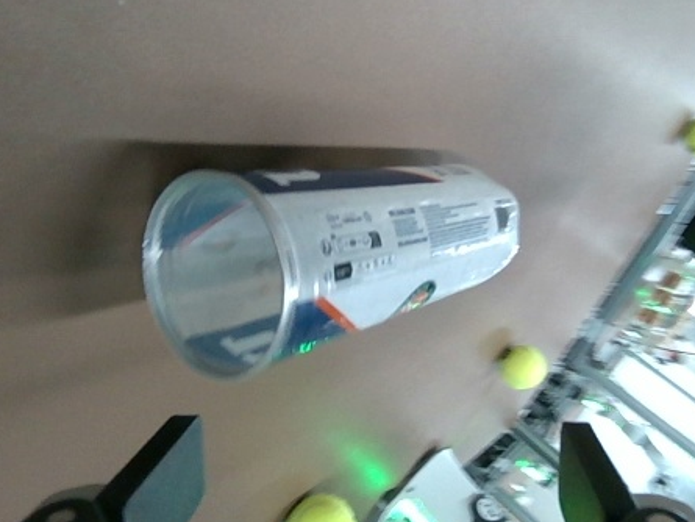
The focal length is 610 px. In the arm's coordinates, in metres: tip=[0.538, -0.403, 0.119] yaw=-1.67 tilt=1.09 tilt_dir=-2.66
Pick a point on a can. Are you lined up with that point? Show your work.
Can: at (333, 257)
Where the gripper would land if lowered vertically: (125, 206)
Offset right in the image ≈ 0.042 m
Offset up in the image ≈ -0.017 m
Image right, in the arm's axes = (cos(yaw), sin(yaw)) = (cos(-1.67), sin(-1.67)) = (-0.099, -0.995)
Image up, in the arm's axes = (-sin(yaw), cos(yaw)) = (0.995, -0.099)
Move = offset right * image right + offset up * image up = 0.042 * (-0.099, -0.995) + (-0.017) * (0.995, -0.099) = (-0.021, -0.040) m
New position = tip + move = (0.538, -0.403) + (-0.021, -0.040) = (0.517, -0.443) m
Length of the move = sqrt((-0.021)^2 + (-0.040)^2) = 0.045 m
Lined up (within 0.02 m)? 0.045 >= 0.02, so no
